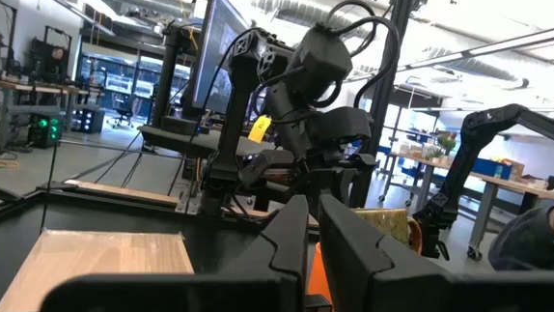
**Question:** what depth is the spot at pixel (9, 248) at
(Unit: cm)
**Answer:** 49.2

**Question:** what depth is the spot at pixel (370, 258) at
(Unit: cm)
**Answer:** 6.3

**Question:** what depth is the spot at pixel (502, 176) at
(Unit: cm)
**Answer:** 341.5

**Question:** what depth is the spot at pixel (25, 131) at
(Unit: cm)
**Answer:** 472.0

